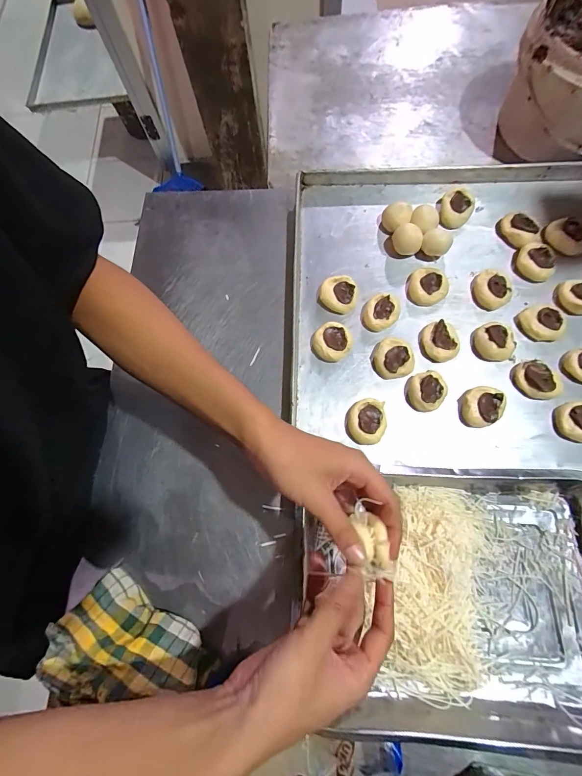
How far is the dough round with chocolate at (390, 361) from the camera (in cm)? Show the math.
Opposite edges: (370, 359), (414, 359)
Real span ≈ 5.9 cm
Span in the image = 414 − 370 = 44 px
Focal length ≈ 340 px
Distance from the camera = focal length × real span ÷ span in the image = 340 × 5.9 ÷ 44 = 45.6 cm
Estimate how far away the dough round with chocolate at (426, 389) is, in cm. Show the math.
Opposite edges: (404, 391), (447, 391)
Real span ≈ 5.6 cm
Span in the image = 447 − 404 = 43 px
Distance from the camera = focal length × real span ÷ span in the image = 340 × 5.6 ÷ 43 = 44.3 cm
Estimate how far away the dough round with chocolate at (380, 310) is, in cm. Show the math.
Opposite edges: (361, 313), (399, 313)
Real span ≈ 5.4 cm
Span in the image = 399 − 361 = 38 px
Distance from the camera = focal length × real span ÷ span in the image = 340 × 5.4 ÷ 38 = 48.3 cm
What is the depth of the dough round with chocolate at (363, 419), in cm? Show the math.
Opposite edges: (365, 398), (365, 445)
Real span ≈ 6.0 cm
Span in the image = 445 − 398 = 47 px
Distance from the camera = focal length × real span ÷ span in the image = 340 × 6.0 ÷ 47 = 43.4 cm
